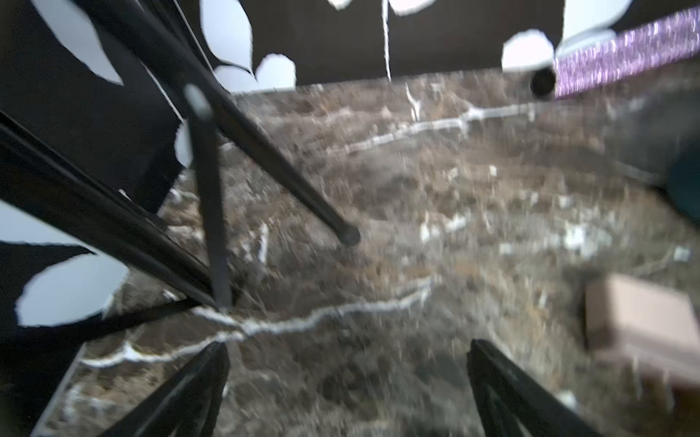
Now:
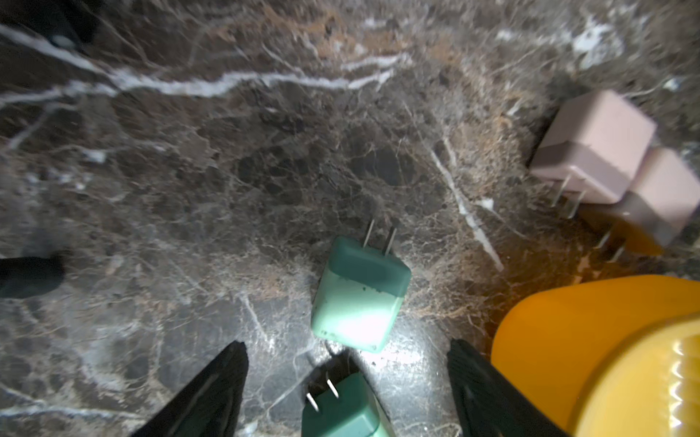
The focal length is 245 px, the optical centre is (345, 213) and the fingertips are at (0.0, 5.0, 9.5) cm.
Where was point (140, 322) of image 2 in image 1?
out of view
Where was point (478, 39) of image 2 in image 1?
[486, 253]
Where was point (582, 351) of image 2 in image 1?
out of view
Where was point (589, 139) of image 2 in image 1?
[626, 319]
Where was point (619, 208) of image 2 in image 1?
out of view
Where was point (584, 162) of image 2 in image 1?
[638, 341]
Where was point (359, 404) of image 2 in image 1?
out of view
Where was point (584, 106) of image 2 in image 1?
[606, 289]
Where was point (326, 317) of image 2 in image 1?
out of view
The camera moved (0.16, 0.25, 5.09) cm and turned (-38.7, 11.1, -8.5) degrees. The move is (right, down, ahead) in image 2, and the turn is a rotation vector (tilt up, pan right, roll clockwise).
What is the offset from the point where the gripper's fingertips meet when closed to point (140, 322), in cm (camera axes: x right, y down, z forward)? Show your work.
Same point in image 1: out of view, so can't triangulate
Depth by eye ≈ 13.6 cm
Right of the camera ≈ -11.4 cm
Down from the camera ≈ 5.7 cm
From the fingertips = (right, down, depth) − fingertips = (-11.4, 5.7, 13.6) − (0.0, 5.0, 9.5) = (-11.4, 0.7, 4.1) cm
Between the fingers? no
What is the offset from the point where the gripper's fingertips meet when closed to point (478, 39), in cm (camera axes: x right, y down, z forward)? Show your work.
Same point in image 1: (486, 253)
Lens distortion: small, but non-square pixels can throw off triangulation
Depth by eye ≈ 14.2 cm
Right of the camera ≈ 7.7 cm
Down from the camera ≈ -9.5 cm
From the fingertips = (right, down, depth) − fingertips = (7.7, -9.5, 14.2) − (0.0, 5.0, 9.5) = (7.7, -14.5, 4.7) cm
Between the fingers? no
